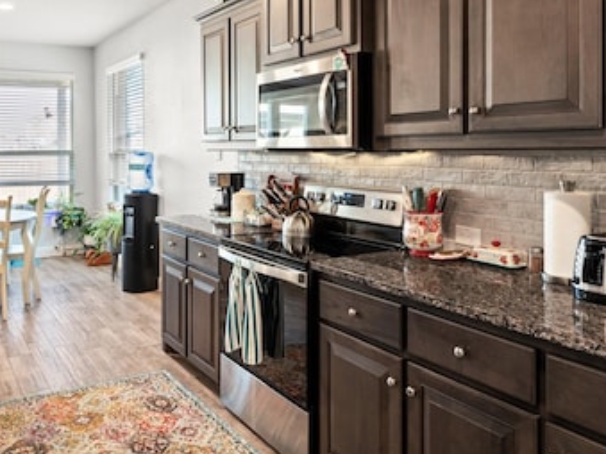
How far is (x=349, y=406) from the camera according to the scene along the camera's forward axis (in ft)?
7.25

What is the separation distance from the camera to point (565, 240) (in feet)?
6.47

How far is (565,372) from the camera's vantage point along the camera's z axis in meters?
1.53

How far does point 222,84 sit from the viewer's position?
138 inches

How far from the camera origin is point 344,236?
3.02 meters

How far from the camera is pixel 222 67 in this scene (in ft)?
11.5

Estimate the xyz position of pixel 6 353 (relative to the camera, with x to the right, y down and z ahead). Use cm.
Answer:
(-198, 84, 363)

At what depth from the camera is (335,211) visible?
305 centimetres

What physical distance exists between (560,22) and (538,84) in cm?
19

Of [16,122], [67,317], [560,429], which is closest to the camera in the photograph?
[560,429]

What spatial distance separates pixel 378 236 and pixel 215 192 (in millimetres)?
1990

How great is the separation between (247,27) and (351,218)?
128 cm

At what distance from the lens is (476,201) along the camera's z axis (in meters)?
2.45

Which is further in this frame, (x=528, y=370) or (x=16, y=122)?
(x=16, y=122)

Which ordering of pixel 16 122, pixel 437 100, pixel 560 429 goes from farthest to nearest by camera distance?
1. pixel 16 122
2. pixel 437 100
3. pixel 560 429

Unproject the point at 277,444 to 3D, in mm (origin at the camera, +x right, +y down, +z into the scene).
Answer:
(-128, 938, 2614)

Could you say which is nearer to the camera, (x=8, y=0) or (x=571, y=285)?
(x=571, y=285)

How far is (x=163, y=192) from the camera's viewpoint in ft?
17.5

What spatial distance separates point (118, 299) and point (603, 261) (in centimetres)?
415

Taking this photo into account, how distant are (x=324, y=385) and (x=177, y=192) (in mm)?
3166

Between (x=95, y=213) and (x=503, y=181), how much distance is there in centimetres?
596

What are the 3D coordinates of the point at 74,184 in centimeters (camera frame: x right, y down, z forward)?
(-298, -54, 703)

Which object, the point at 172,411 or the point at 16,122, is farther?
the point at 16,122
